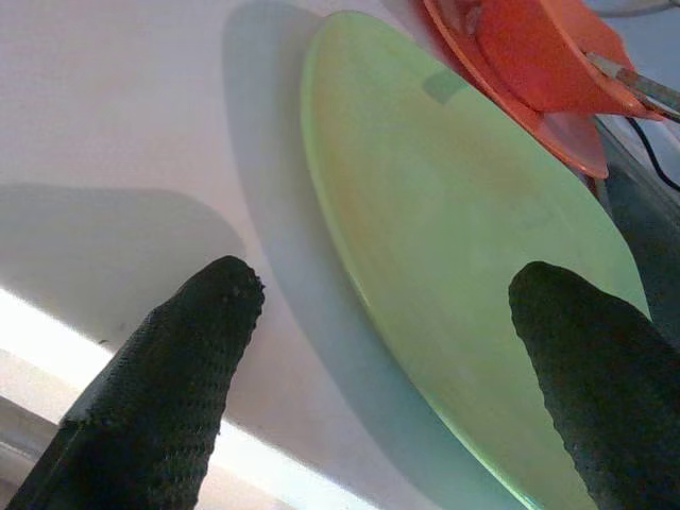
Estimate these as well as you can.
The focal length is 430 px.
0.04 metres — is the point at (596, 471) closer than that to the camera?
No

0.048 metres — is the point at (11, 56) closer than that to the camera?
No

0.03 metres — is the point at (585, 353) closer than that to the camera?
No

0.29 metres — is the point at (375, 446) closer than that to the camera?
Yes

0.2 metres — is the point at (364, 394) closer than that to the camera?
Yes

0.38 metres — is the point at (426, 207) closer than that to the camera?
Yes

